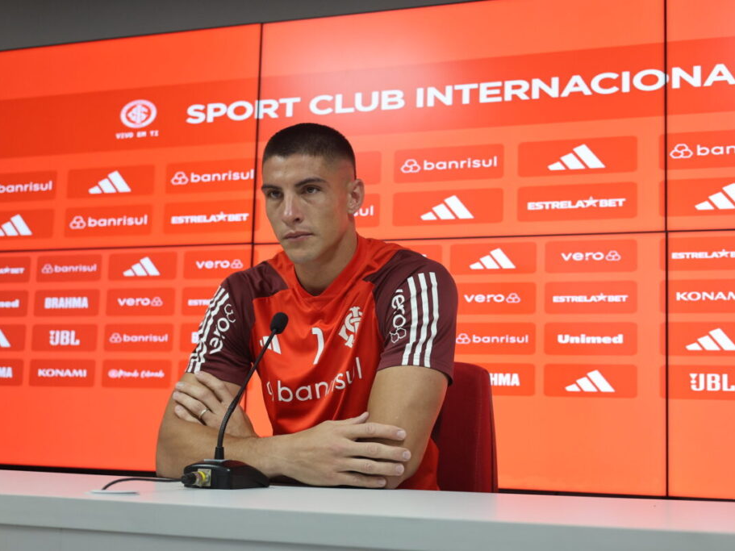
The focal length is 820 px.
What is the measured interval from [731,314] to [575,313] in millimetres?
527

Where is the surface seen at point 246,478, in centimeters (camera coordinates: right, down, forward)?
(-16, 27, 108)

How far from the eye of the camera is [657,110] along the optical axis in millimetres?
2978

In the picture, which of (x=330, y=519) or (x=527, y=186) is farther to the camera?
(x=527, y=186)

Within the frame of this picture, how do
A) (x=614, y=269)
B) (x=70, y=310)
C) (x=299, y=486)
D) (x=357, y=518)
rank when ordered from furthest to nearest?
(x=70, y=310) > (x=614, y=269) > (x=299, y=486) > (x=357, y=518)

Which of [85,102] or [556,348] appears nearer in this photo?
[556,348]

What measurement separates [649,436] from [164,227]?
211 cm

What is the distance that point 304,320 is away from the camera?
1.68 meters

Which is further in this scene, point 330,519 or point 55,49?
point 55,49

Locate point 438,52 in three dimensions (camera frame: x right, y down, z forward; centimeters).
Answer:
(29, -90, 330)

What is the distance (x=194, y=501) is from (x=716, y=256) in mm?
2458

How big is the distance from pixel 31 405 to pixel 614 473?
2445 millimetres

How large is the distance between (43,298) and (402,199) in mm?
1663

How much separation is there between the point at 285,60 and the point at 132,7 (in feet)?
2.68

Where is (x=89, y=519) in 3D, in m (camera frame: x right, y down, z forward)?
(-0.28, 0.25, 0.84)

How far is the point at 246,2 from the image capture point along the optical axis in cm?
359

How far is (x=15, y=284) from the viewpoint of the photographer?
370cm

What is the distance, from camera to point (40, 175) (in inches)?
147

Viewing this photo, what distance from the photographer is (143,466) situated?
3389 mm

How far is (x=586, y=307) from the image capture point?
2.97 m

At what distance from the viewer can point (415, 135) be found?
3260mm

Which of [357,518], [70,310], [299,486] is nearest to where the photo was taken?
[357,518]

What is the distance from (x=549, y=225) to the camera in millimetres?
3029
